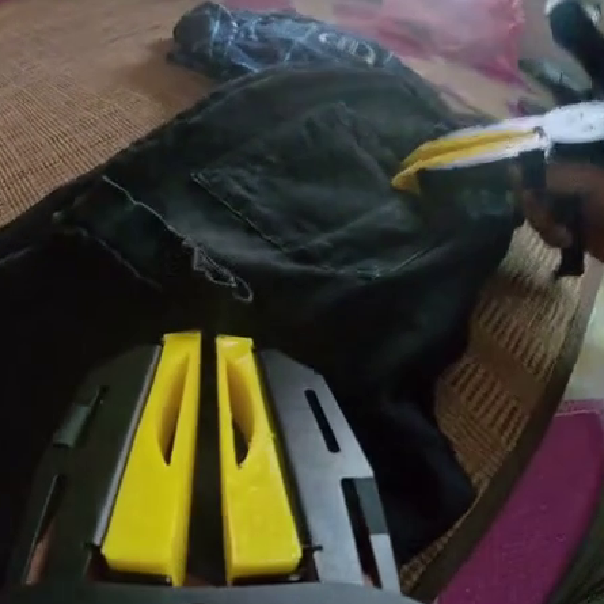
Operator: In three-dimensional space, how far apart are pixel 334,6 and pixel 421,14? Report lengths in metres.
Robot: Approximately 0.333m.
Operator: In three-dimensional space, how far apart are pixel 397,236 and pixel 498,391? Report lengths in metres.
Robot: Approximately 0.145m.
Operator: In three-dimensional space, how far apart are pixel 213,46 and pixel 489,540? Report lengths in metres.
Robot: Approximately 0.613m.
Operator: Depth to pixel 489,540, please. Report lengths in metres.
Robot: About 0.213m.
